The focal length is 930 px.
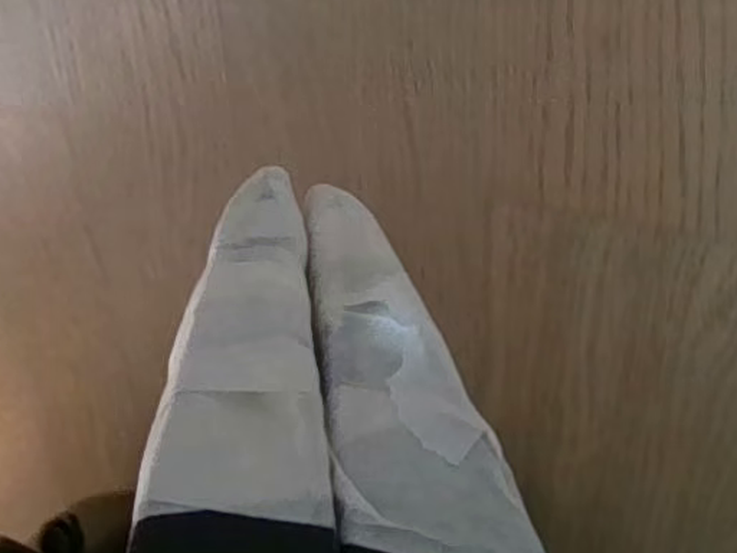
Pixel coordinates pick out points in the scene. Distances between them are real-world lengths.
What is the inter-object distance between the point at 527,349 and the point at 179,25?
22.7cm

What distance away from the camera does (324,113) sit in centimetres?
43.6

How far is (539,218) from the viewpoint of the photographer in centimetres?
41.4

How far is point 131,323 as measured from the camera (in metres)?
0.594

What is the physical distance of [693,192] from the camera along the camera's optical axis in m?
0.378

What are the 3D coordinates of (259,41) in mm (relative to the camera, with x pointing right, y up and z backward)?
(-51, 109, -430)

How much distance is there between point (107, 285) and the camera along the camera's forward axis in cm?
58.5

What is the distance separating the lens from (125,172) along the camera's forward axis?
1.709ft

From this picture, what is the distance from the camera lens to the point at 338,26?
1.336 ft

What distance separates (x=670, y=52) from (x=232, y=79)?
19.8 centimetres

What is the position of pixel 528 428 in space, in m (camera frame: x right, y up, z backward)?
(0.076, -0.074, -0.481)

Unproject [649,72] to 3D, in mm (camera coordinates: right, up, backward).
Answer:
(100, 74, -360)

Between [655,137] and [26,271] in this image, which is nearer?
[655,137]

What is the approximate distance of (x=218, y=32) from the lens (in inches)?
17.29

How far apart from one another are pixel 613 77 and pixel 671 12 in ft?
0.102

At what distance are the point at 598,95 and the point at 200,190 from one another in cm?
22.0

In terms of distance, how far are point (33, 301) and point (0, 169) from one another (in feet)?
0.353

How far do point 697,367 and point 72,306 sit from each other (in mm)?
391

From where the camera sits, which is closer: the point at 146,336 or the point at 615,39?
the point at 615,39

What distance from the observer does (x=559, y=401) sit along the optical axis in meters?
0.463
